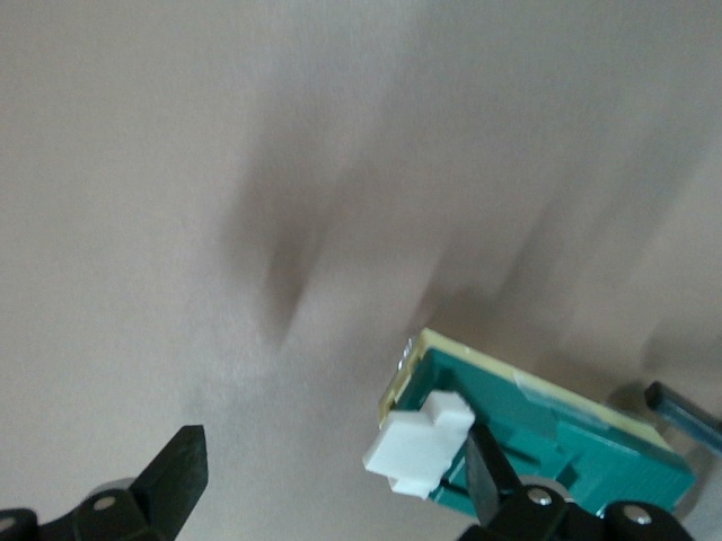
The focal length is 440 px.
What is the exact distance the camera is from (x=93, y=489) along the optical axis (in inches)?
8.41

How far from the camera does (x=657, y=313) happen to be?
177 mm

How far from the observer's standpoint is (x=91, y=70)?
0.492 feet

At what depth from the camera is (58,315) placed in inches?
7.19

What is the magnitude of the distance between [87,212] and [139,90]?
5.2 cm

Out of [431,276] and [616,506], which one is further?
[431,276]

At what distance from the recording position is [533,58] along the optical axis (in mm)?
146

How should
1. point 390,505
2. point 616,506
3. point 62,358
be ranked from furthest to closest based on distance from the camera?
point 390,505 > point 62,358 > point 616,506

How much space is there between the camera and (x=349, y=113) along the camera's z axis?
15.3 cm

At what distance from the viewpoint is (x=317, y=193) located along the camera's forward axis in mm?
163

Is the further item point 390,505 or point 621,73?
point 390,505

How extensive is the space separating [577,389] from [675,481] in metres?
0.047

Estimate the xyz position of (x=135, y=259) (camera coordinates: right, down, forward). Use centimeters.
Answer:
(-9.1, -0.5, 17.3)

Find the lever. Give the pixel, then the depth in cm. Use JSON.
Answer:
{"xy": [420, 443], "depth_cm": 14.8}

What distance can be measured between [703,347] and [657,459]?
0.053 meters

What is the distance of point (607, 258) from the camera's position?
16.9 cm

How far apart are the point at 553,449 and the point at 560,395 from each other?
2.9cm

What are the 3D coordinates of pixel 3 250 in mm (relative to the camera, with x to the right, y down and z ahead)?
(-144, -9, 173)
